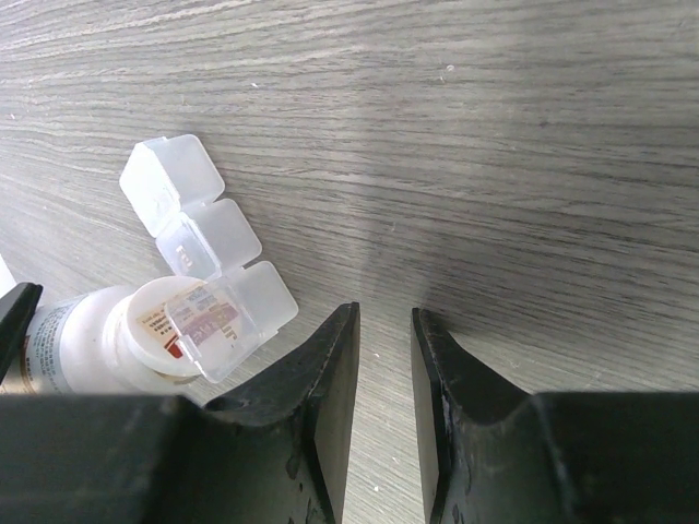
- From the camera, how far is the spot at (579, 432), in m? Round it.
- Looks like 0.03 m.
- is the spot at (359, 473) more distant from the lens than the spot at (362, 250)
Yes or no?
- yes
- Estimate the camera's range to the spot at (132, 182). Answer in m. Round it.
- Roughly 0.20 m.
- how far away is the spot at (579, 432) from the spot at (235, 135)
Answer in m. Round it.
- That's roughly 0.17 m.
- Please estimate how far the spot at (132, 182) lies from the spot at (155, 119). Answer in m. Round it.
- Estimated: 0.03 m.
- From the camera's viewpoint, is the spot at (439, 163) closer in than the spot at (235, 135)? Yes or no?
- yes
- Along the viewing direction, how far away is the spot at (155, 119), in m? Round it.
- Somewhere near 0.21 m.
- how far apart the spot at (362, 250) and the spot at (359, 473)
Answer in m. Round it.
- Roughly 0.13 m.
